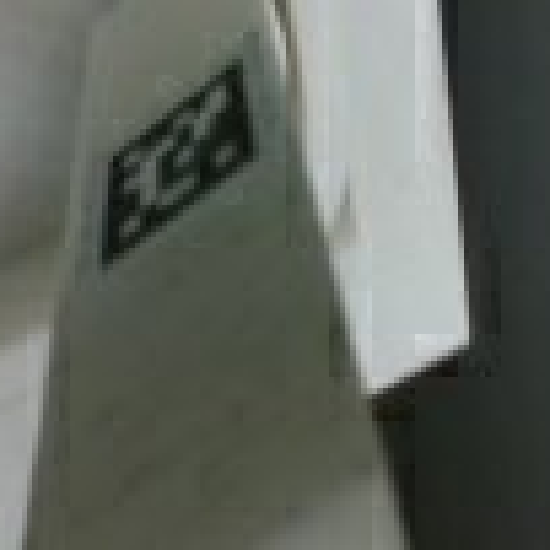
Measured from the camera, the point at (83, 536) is 7.0 cm away.
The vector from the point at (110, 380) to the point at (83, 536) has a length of 1.3 cm.
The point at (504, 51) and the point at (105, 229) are 12.1 cm apart.
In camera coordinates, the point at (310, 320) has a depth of 7.5 cm.
